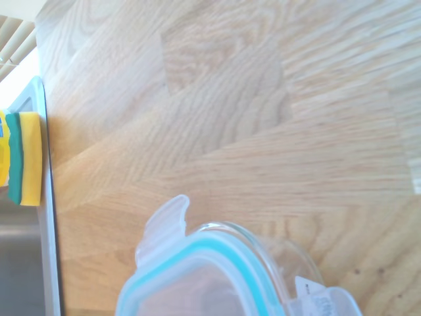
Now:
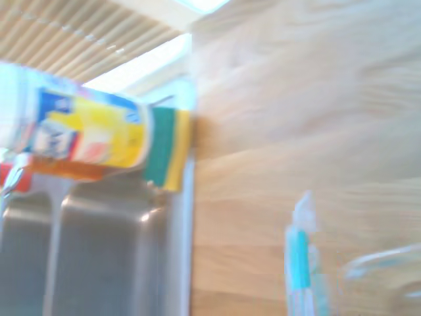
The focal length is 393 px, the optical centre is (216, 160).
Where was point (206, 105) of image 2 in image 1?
[55, 102]
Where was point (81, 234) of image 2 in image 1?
out of view
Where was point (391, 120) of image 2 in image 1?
[191, 87]
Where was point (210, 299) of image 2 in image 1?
out of view
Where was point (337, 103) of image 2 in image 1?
[148, 78]
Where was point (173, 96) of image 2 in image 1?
[30, 98]
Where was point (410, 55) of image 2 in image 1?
[196, 8]
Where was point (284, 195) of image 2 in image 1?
[121, 191]
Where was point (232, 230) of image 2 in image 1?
[87, 238]
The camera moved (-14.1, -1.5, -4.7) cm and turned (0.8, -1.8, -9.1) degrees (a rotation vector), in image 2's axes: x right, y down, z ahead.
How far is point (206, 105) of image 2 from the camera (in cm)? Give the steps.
Match in image 1: (55, 102)
Lens distortion: small
Corrected for the turn = (55, 102) rotated by (-0.8, 1.8, 9.1) degrees = (80, 85)
Disparity in x = 80 - 206 = -126 px
Pixels from centre = 80 - 216 = -136 px
Depth = (focal length * move right - pixels from centre * move ahead) / disparity = (393 * (-14.1) - (-136) * (-4.7)) / (-126) = (-5541.3 - 639.2) / (-126) = -6180.5 / (-126) = 49.1 cm
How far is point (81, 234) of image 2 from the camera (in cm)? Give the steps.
Match in image 1: out of view, so can't triangulate
Estimated depth ≈ 77.2 cm
